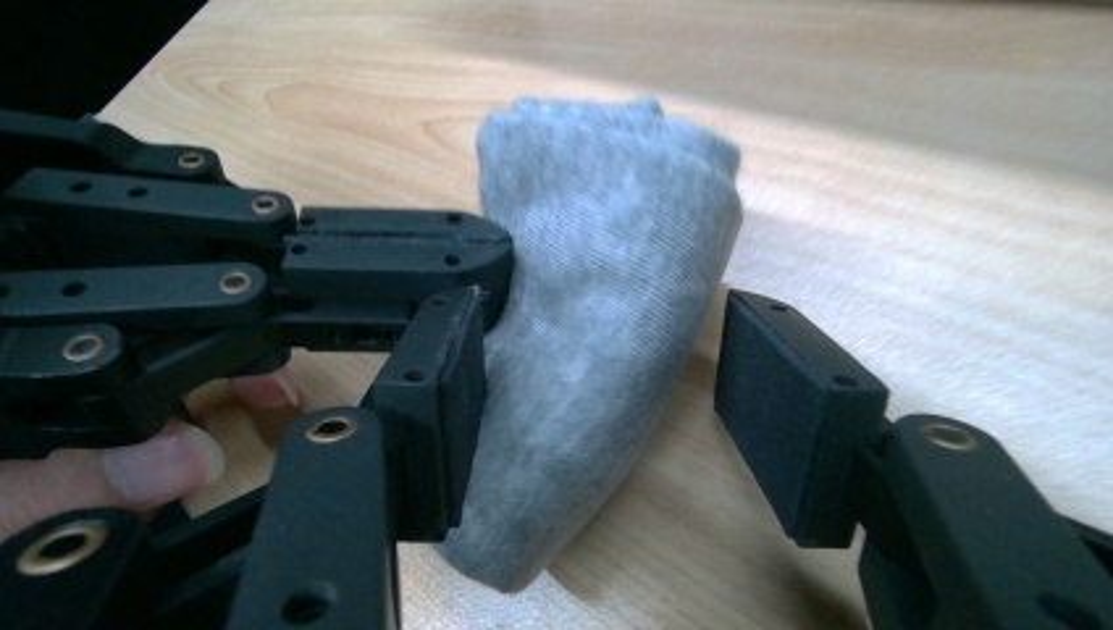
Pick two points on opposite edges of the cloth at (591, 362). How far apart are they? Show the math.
Real span ≈ 6.4 cm
Edges: (575, 530), (616, 107)
Span in the image = √((616 - 575)² + (530 - 107)²) = 425 px
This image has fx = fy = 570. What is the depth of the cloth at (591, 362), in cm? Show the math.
Depth = focal length × real span / span in the image = 570 × 6.4 / 425 = 8.6 cm
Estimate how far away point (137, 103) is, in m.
0.350
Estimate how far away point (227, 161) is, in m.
0.256
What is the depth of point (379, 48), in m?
0.248
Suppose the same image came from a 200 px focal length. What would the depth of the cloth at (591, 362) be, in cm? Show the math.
Depth = focal length × real span / span in the image = 200 × 6.4 / 425 = 3.0 cm
